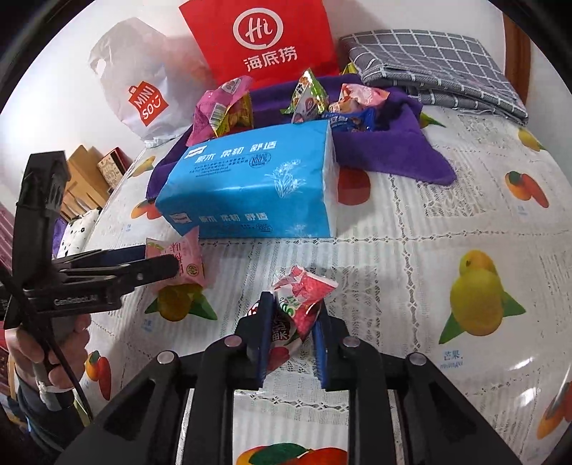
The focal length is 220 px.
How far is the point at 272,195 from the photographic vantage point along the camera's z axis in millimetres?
142

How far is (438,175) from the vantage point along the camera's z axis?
0.165 metres

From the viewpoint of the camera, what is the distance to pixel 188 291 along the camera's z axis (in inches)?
6.96

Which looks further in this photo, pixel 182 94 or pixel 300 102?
pixel 182 94

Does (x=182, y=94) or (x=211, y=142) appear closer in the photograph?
(x=211, y=142)

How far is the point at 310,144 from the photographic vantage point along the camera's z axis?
0.479 feet

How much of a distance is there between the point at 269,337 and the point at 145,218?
0.271 meters

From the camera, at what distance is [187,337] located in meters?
0.153

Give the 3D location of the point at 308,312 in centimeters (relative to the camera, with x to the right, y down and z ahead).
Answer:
(0.9, 3.3, 10.2)

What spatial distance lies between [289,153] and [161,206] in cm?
12.5

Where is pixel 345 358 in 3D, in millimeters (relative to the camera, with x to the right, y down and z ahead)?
(20, 43, 72)

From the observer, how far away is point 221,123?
233 mm

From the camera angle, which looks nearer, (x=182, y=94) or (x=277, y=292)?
(x=277, y=292)

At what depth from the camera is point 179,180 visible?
0.172 meters

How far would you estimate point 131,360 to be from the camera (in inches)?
5.94

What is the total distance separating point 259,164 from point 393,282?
0.125m

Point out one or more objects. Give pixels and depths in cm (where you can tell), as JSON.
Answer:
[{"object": "red-and-white strawberry snack packet", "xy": [304, 297], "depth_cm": 10.8}, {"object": "folded grey checked cloth", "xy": [436, 68]}, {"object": "red Haidilao bag", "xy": [261, 39]}]

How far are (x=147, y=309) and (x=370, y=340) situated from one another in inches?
7.84
